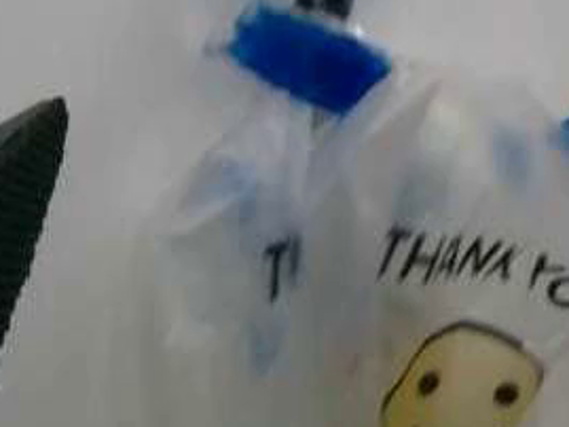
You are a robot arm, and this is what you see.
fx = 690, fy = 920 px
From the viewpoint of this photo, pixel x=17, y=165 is 103 millimetres away.
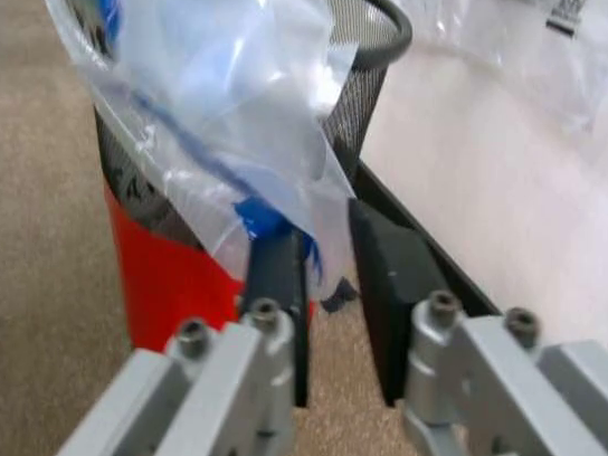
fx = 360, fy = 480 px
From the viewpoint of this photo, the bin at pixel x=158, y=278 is 258 millimetres away.
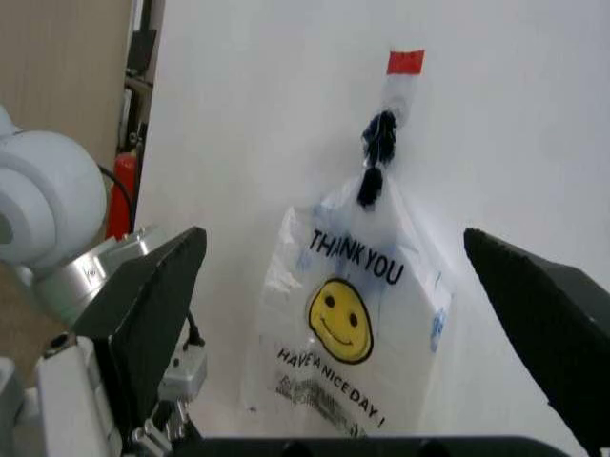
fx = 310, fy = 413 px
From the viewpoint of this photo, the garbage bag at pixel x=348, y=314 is 448 millimetres away.
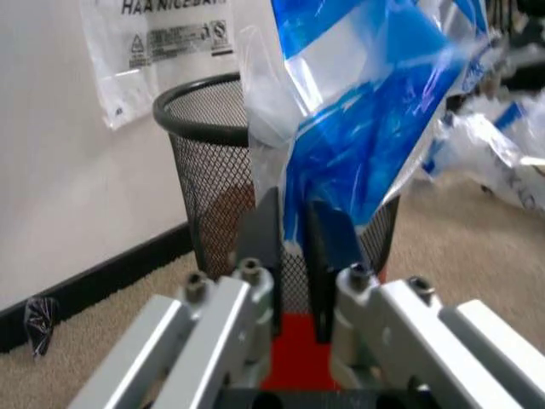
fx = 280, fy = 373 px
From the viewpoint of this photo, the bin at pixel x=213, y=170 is 186 millimetres away.
